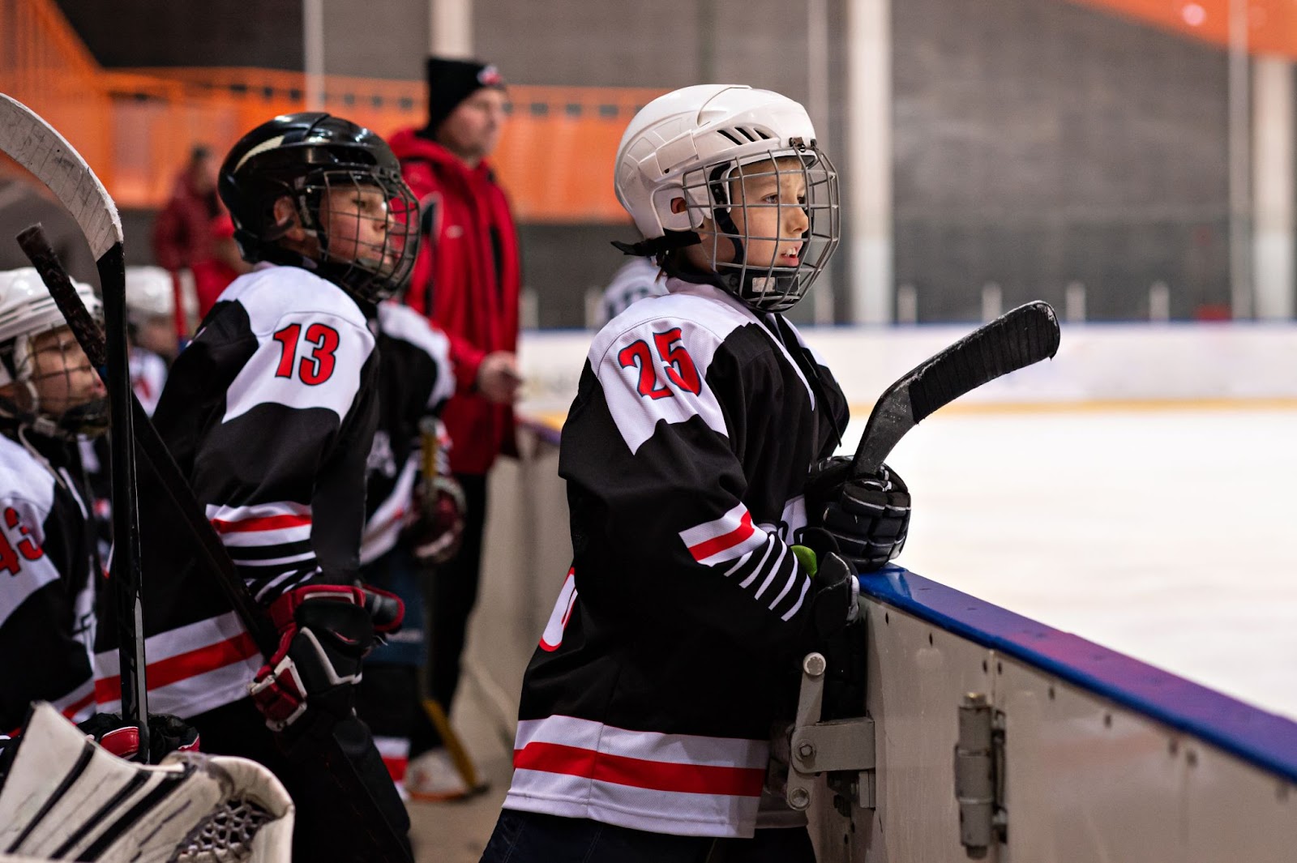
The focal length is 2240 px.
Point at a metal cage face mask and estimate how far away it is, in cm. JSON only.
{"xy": [768, 222], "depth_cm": 273.4}
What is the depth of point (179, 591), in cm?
302.9
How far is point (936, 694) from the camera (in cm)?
246.1
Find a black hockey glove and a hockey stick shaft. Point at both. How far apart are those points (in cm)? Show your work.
Black hockey glove: pixel (321, 649), depth ≈ 291.4 cm
Hockey stick shaft: pixel (147, 439), depth ≈ 268.4 cm
Offset across the image ≈ 32.4 cm
Depth offset = 291.4 - 268.4 = 23.0 cm
Total distance = sqrt(offset across the image^2 + depth offset^2) = sqrt(32.4^2 + 23.0^2) = 39.7 cm
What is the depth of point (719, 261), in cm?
274.6
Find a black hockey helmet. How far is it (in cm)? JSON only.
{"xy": [318, 184], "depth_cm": 322.6}
